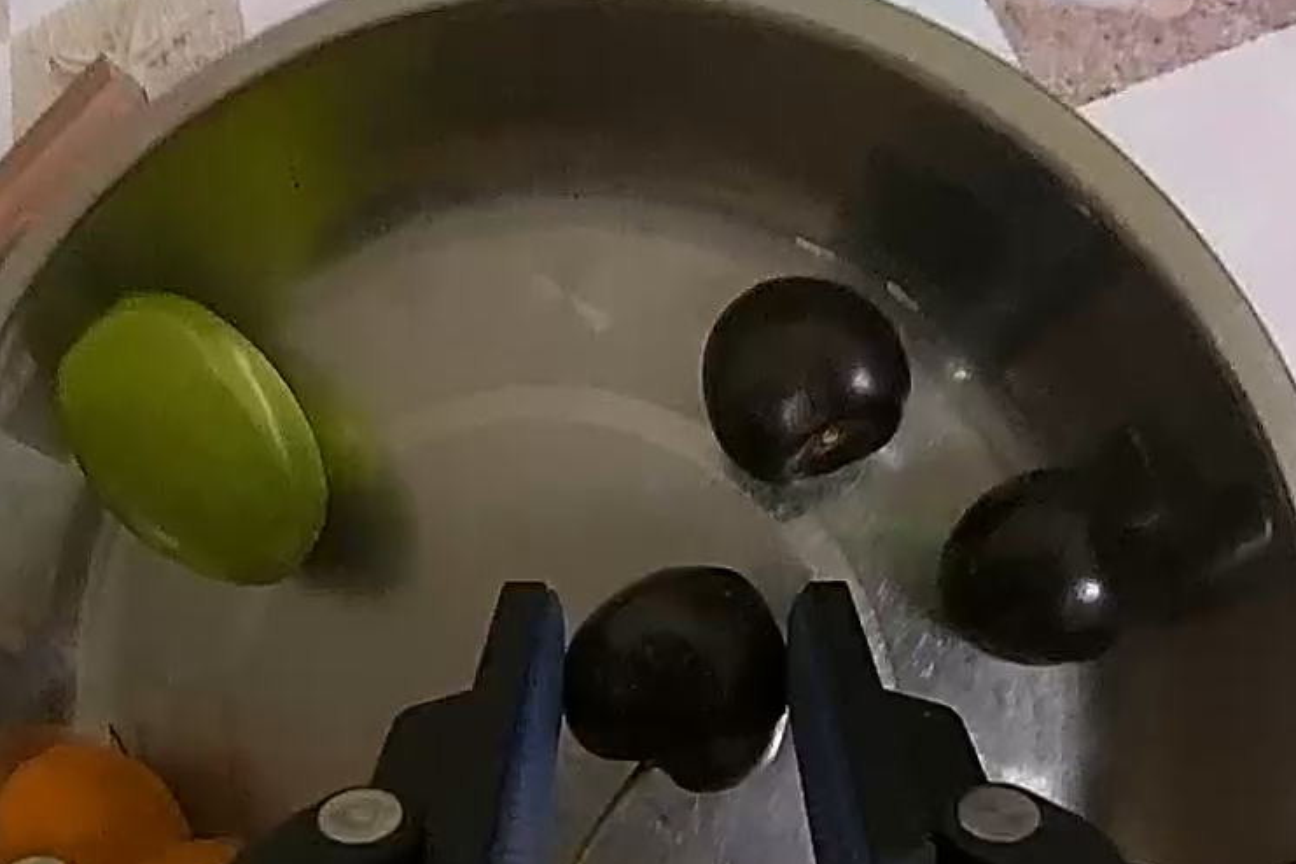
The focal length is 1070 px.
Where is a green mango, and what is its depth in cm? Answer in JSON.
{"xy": [191, 434], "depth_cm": 15.3}
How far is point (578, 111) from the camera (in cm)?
16.7
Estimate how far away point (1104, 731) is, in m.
0.14
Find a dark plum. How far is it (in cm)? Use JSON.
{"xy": [677, 672], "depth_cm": 11.9}
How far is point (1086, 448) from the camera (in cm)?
14.4
